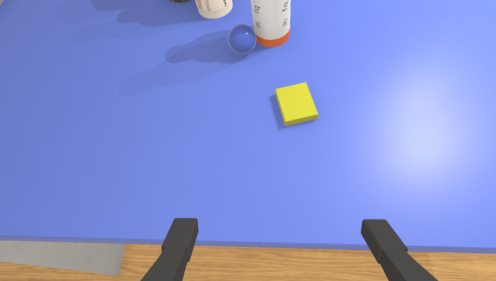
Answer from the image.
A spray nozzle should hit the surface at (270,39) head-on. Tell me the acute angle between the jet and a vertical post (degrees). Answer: 89
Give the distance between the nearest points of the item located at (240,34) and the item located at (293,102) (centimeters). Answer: 8.0
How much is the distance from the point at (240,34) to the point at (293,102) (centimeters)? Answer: 12.8
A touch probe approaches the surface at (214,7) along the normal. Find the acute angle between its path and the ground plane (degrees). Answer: 0
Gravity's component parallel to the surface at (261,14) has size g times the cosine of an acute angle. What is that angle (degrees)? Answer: 0
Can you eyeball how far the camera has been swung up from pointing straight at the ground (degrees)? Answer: 29
